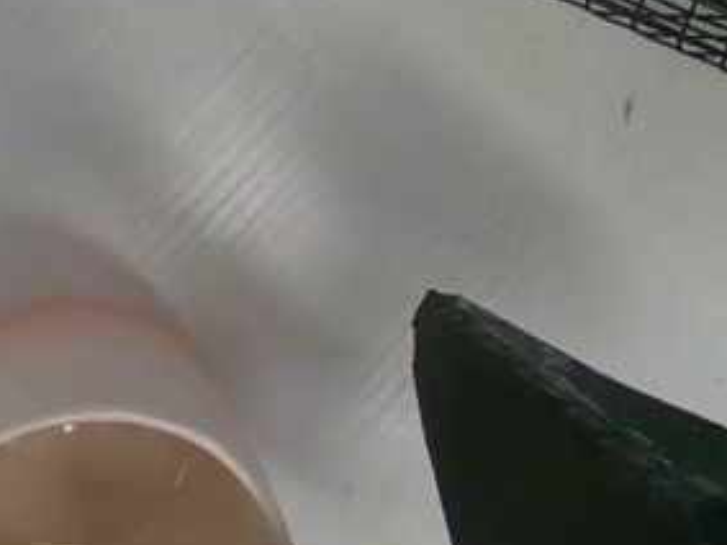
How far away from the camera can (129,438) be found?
310 mm

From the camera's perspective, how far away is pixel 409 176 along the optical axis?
32.0cm

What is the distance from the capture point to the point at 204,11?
0.954 feet

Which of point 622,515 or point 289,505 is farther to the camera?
point 289,505

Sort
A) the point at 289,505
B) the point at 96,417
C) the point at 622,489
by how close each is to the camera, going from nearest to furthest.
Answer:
the point at 622,489
the point at 96,417
the point at 289,505

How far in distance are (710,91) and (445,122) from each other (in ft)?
0.251

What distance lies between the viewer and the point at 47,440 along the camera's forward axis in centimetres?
30.4

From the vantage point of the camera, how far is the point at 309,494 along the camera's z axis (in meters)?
0.337

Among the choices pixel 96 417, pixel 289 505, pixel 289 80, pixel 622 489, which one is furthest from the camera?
pixel 289 505

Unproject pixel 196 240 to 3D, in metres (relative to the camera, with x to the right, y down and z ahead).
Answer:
(-0.046, -0.009, 0.307)

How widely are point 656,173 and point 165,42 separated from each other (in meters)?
0.145

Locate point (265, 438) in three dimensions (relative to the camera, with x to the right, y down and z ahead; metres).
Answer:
(-0.029, 0.048, 0.328)

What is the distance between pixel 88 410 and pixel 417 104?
0.138 meters

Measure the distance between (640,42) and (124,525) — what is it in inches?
7.77

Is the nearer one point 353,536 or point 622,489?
point 622,489

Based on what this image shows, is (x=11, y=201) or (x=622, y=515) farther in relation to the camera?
(x=11, y=201)

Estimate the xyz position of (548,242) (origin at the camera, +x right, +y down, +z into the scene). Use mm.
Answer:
(50, -9, 337)

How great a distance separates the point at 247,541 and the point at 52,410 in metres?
0.067

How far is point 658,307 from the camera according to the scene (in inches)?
13.88

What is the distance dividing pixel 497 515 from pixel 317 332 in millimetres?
200

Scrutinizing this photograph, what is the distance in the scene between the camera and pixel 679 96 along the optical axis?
337mm

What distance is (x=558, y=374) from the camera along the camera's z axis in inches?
4.60

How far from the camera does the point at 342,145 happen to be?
0.312 meters
